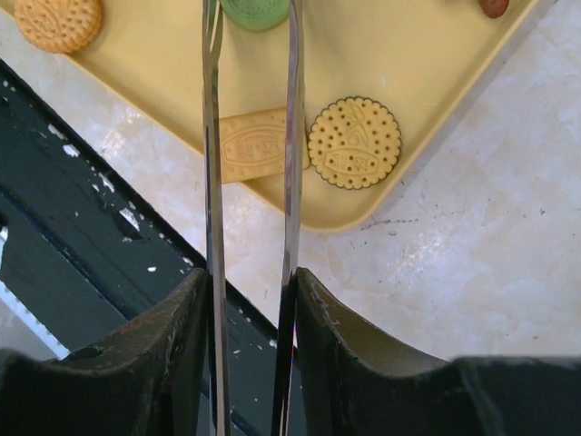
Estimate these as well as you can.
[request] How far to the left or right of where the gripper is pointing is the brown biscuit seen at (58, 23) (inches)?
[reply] 4.5 inches left
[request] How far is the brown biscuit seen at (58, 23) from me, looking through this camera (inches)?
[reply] about 8.8 inches
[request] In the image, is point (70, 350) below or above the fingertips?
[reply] below
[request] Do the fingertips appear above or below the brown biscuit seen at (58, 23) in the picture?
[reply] below
